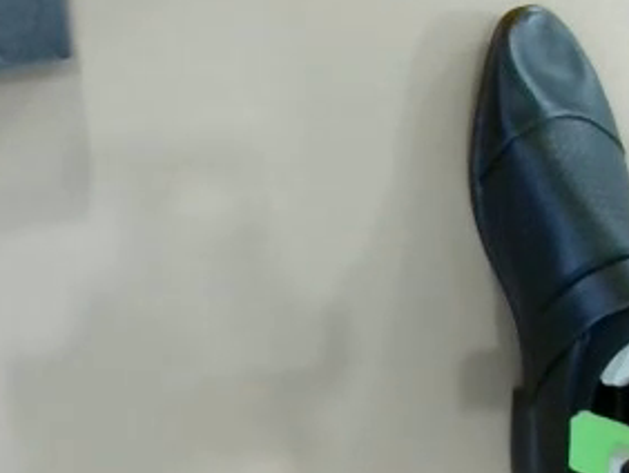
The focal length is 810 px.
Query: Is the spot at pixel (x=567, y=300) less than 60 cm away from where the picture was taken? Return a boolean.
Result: true
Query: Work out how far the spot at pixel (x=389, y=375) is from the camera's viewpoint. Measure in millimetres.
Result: I'd estimate 410 mm.
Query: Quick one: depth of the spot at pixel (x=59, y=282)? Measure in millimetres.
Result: The depth is 370 mm.
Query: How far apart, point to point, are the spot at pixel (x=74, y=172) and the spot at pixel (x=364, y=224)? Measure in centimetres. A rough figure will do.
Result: Roughly 14 cm.
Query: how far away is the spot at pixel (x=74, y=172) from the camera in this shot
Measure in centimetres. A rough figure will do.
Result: 37 cm.
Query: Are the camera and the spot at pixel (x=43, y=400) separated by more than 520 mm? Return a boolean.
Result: false
